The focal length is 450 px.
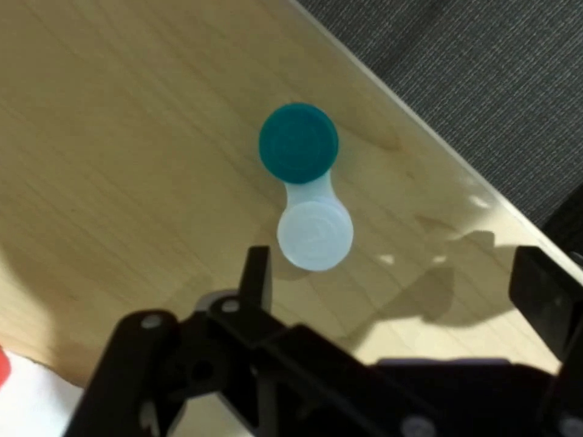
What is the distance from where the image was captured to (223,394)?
115 mm

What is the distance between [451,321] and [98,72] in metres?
0.180

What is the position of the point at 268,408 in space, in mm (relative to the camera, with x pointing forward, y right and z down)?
(98, -5, 42)

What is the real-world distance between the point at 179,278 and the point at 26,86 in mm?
101

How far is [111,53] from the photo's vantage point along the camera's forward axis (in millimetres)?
178

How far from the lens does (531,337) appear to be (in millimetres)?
189

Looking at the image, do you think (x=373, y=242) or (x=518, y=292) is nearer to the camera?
(x=518, y=292)

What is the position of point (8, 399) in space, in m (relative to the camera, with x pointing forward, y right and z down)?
(0.236, -0.145, 0.093)

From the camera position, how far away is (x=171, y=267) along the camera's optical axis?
0.664 feet

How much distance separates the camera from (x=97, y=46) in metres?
0.178

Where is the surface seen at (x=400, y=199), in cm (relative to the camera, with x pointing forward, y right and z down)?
(17.9, 4.4, -0.8)

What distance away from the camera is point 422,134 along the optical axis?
0.170 meters

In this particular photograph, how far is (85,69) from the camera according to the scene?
181 mm

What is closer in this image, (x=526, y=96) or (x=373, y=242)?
(x=373, y=242)

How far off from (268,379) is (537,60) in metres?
0.934

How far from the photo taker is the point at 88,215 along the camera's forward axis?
0.200 m

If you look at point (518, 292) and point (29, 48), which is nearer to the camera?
point (518, 292)

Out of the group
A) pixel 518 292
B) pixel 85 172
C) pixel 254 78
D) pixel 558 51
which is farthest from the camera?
pixel 558 51

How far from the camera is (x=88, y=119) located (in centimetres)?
18.7

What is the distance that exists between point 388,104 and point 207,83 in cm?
7.1

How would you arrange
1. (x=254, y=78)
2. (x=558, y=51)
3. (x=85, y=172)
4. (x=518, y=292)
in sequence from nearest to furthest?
(x=518, y=292)
(x=254, y=78)
(x=85, y=172)
(x=558, y=51)

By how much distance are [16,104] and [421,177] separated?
169 millimetres

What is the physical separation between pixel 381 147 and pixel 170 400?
11.7cm
